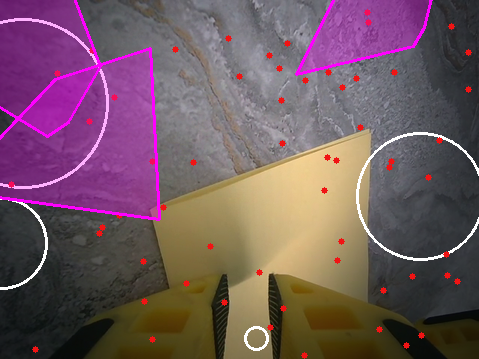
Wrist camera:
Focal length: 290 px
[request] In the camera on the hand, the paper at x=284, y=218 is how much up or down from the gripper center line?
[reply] A correction of 0.6 in up.
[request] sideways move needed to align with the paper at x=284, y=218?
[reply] It's 0.5 in right.
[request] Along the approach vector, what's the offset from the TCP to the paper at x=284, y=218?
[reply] 0.8 in or so.
